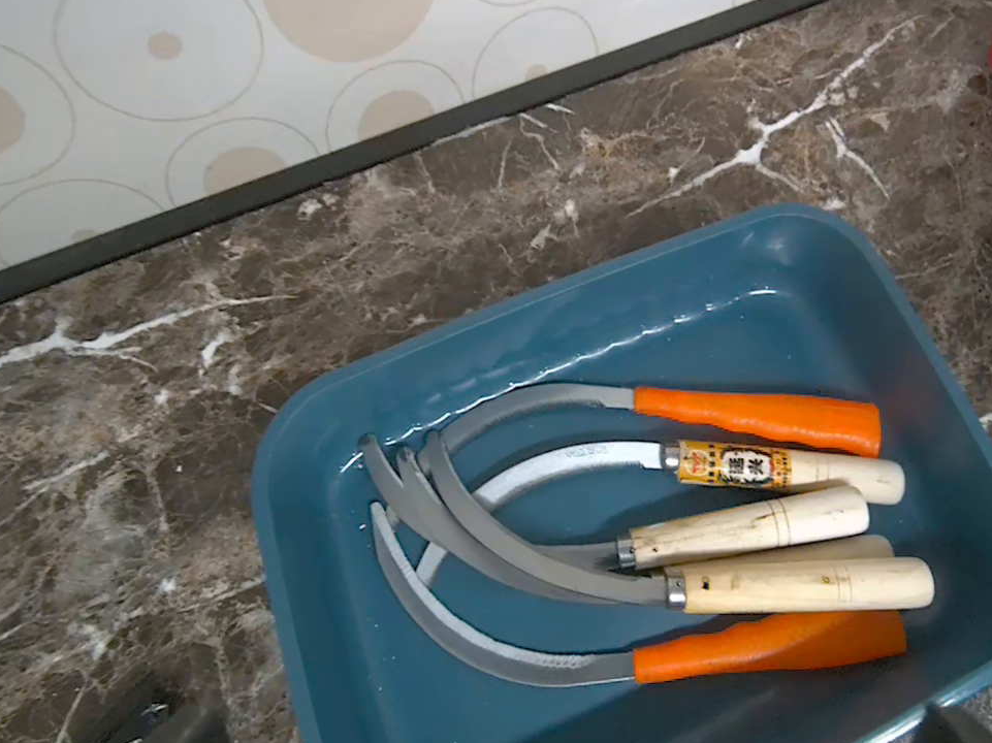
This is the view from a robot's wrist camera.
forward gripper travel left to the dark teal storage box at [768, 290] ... 34.6 cm
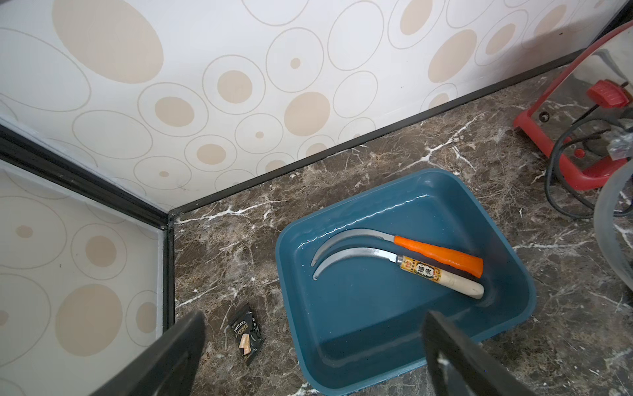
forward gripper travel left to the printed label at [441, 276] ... 21.2 cm
